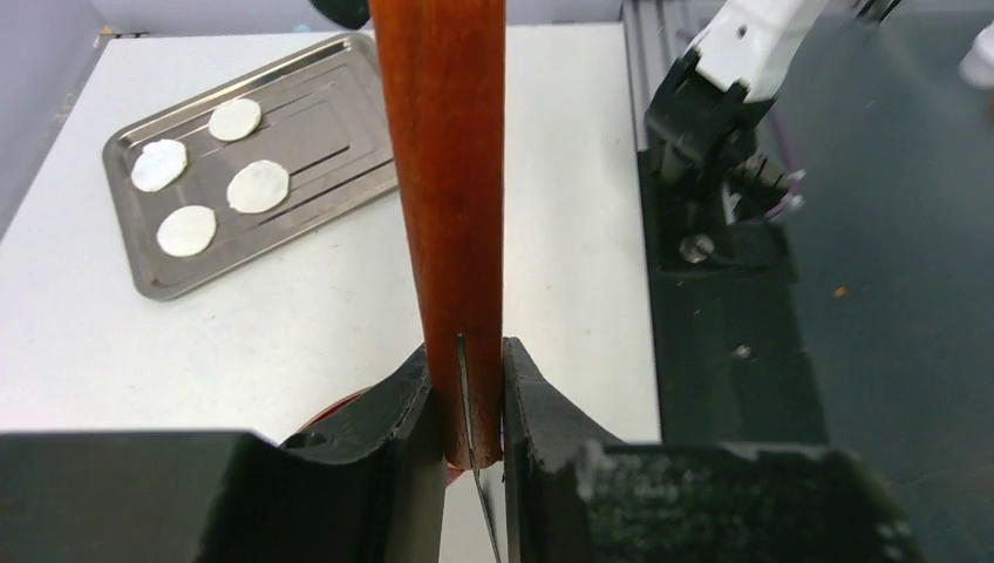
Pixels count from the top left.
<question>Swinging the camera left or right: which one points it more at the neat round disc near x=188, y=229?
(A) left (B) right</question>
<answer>A</answer>
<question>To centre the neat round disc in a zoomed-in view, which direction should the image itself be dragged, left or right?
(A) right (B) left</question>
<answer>A</answer>
